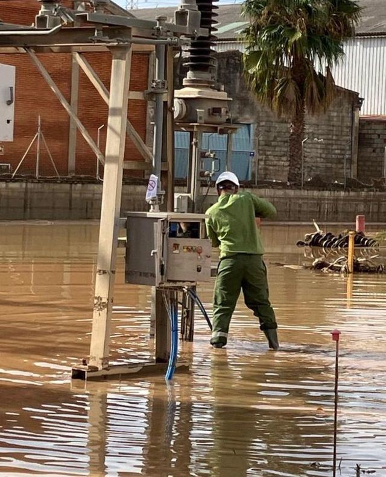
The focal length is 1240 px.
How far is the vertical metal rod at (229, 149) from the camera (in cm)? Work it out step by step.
Edge pixels: (230, 132), (228, 170)
True size ~ 38.8 cm
Apparent size = sqrt((230 - 228)**2 + (170 - 132)**2) = 38 px
Depth = focal length * true size / apparent size = 1240 * 38.8 / 38 = 1266.1 cm
